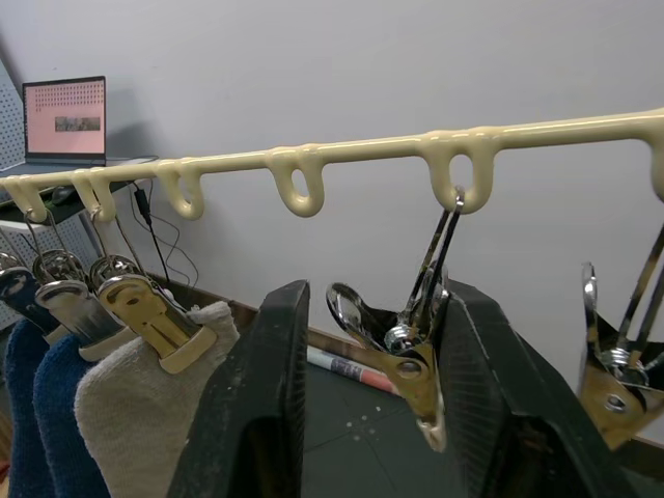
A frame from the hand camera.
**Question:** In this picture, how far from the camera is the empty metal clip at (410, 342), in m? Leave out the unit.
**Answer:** 0.094

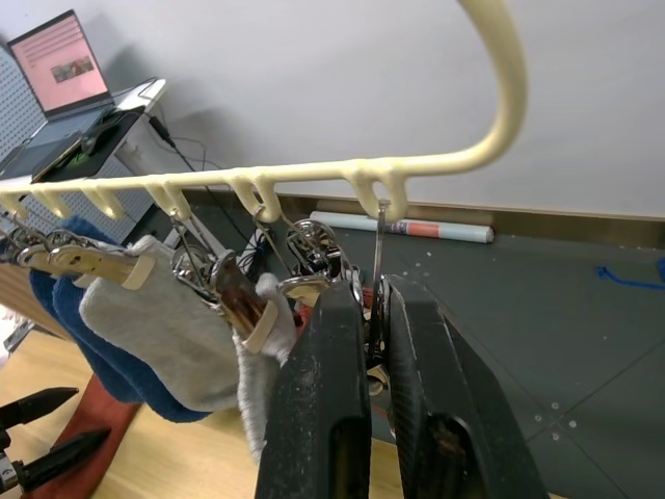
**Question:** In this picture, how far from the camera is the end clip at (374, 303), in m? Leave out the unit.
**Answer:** 0.095

